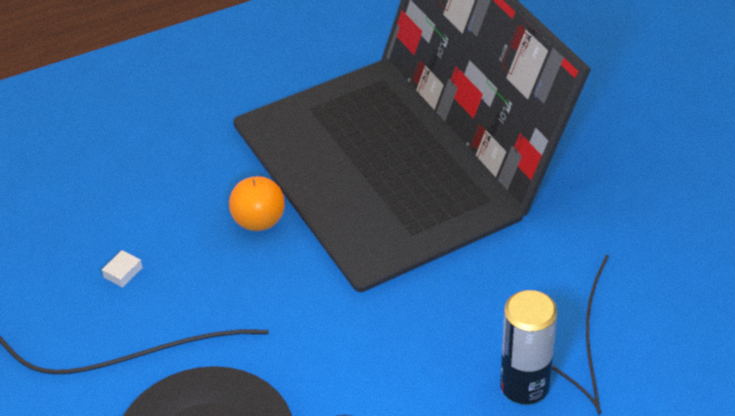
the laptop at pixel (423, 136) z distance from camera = 1.7 metres
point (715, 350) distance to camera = 1.5 metres
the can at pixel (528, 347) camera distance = 1.3 metres
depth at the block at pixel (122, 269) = 1.6 metres
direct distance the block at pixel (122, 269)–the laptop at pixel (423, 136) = 0.4 metres
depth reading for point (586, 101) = 1.8 metres
